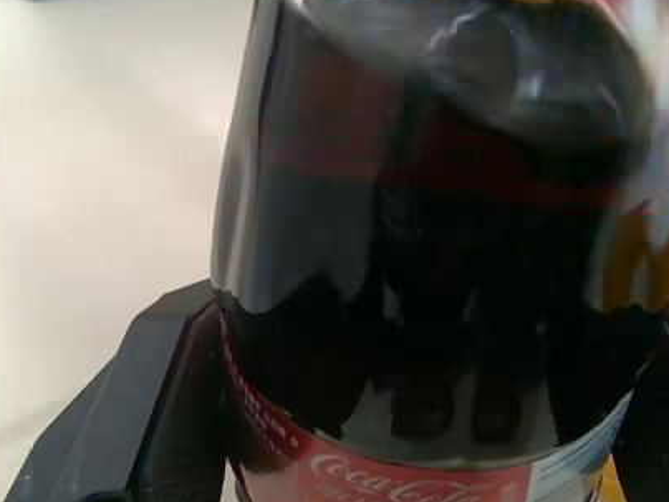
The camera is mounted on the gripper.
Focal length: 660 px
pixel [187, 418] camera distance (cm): 7
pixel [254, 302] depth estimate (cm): 6
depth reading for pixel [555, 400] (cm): 6
